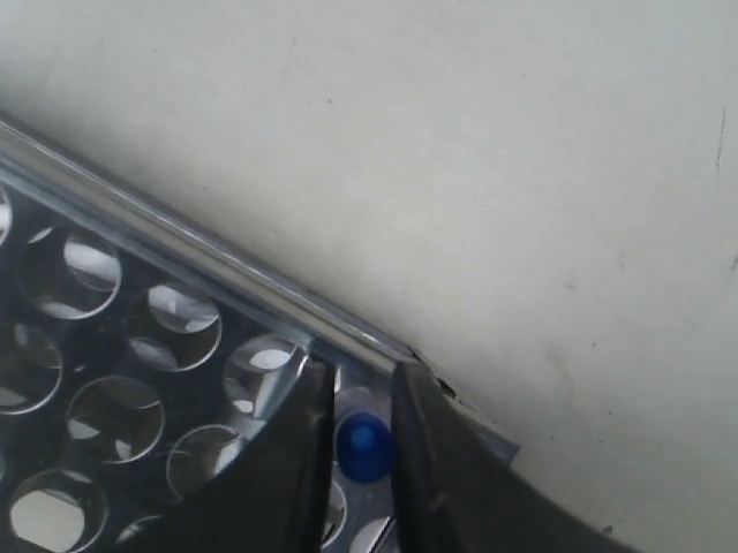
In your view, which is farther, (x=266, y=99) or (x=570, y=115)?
(x=570, y=115)

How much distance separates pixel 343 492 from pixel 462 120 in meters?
0.147

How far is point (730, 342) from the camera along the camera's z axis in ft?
0.870

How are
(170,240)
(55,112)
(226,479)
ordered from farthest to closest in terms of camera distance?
(55,112)
(170,240)
(226,479)

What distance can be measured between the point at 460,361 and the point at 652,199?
0.357ft

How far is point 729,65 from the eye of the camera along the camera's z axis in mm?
249

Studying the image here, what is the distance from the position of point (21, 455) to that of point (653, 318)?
0.241 metres

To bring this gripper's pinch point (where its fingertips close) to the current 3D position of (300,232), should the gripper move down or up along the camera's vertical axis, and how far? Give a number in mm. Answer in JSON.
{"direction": "up", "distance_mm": 40}

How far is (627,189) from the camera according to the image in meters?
0.245

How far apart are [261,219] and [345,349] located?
91mm

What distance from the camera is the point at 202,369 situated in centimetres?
13.6

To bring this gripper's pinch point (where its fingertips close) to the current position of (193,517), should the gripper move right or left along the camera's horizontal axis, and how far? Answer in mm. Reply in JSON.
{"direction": "left", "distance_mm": 19}

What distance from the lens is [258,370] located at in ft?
0.454

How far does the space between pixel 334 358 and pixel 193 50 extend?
130 mm

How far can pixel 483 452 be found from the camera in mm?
84

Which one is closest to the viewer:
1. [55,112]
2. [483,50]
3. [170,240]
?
[170,240]

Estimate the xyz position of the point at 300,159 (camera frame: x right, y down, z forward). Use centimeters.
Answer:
(-2.6, -3.6, 21.7)

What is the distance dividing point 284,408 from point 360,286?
13.5 cm

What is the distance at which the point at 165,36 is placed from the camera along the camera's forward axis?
0.203 meters

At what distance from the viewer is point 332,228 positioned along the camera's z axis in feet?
0.733

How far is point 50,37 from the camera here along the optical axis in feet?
0.642

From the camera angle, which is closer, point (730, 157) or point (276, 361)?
point (276, 361)

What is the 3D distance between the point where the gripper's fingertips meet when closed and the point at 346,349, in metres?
0.024

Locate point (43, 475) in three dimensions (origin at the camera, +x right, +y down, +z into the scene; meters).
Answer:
(-0.075, 0.052, 0.133)

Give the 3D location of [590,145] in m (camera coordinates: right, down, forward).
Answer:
(0.094, -0.045, 0.239)

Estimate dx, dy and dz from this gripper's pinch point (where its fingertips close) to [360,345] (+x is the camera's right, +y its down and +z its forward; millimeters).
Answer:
(-1, -8, 28)

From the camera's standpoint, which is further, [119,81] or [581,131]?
[581,131]
